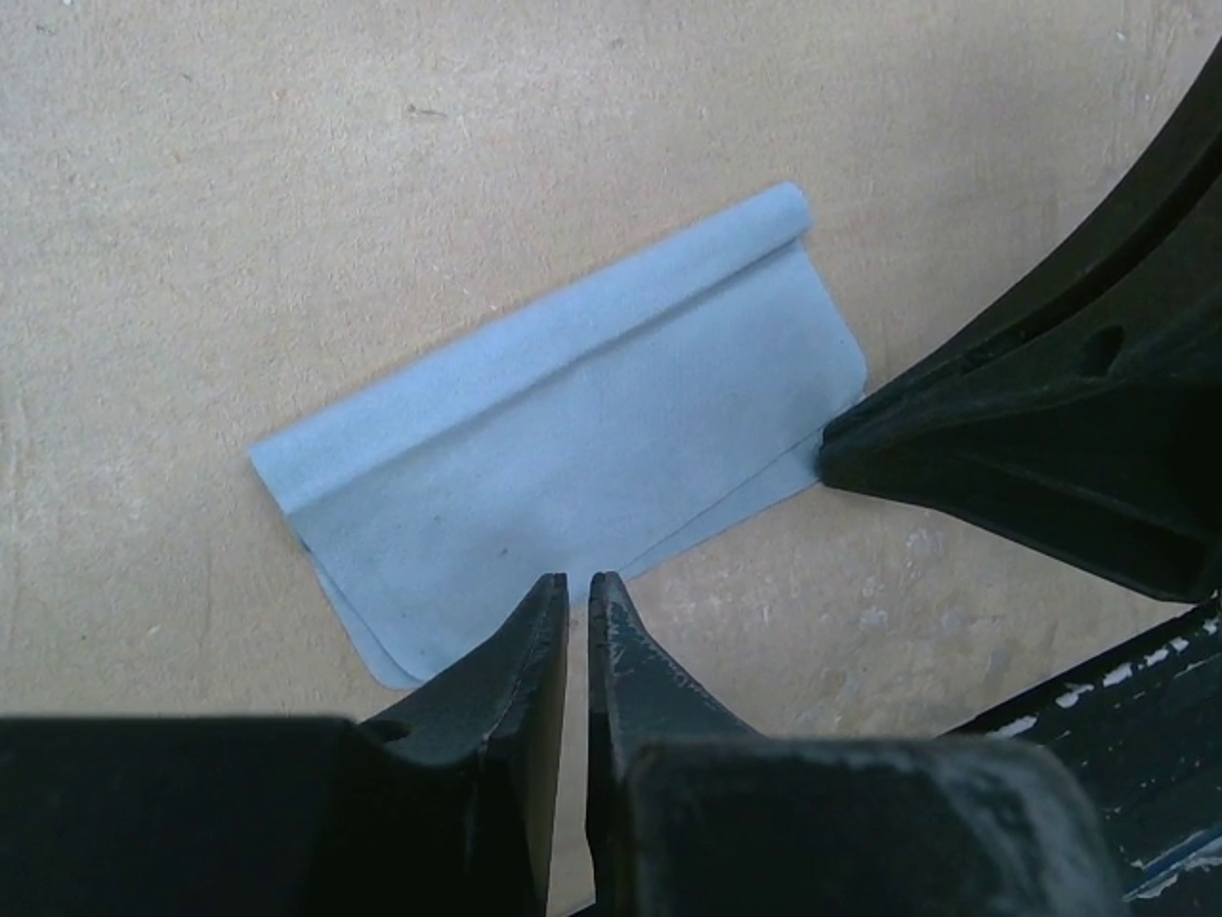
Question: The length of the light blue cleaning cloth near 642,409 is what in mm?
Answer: About 138 mm

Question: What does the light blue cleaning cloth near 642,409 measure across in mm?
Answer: About 66 mm

